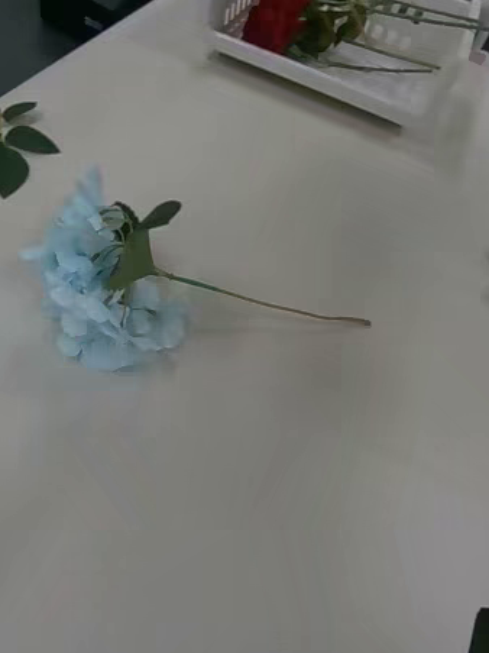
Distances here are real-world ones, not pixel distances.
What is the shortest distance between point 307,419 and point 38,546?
22.8cm

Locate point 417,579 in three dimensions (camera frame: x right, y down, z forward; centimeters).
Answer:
(12.5, 18.3, 40.7)

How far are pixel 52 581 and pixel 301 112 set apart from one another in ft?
2.195

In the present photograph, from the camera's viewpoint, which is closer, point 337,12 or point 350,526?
point 350,526

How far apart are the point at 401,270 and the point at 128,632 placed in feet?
1.473

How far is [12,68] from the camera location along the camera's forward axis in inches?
81.89

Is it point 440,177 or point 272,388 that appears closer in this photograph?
point 272,388

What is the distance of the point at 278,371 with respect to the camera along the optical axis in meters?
0.498

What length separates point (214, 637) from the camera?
351 mm

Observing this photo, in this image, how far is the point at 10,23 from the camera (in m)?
2.271

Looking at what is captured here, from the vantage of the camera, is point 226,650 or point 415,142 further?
point 415,142

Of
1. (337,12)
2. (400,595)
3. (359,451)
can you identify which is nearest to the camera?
(400,595)

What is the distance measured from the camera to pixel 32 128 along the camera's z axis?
0.629 meters

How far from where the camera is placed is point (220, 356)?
49.3 centimetres

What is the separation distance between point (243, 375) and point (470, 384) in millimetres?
222

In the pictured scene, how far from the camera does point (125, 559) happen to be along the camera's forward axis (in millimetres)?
368

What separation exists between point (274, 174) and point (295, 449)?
36.3 centimetres

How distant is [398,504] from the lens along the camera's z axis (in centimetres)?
44.2

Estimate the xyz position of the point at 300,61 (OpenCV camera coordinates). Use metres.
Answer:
(0.083, -0.395, 0.860)

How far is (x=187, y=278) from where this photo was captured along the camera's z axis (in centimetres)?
54.2

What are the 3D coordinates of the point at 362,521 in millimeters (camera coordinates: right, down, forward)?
(89, 147, 425)

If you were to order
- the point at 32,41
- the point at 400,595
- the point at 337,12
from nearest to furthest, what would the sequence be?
the point at 400,595
the point at 337,12
the point at 32,41

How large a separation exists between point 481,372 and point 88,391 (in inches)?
14.51
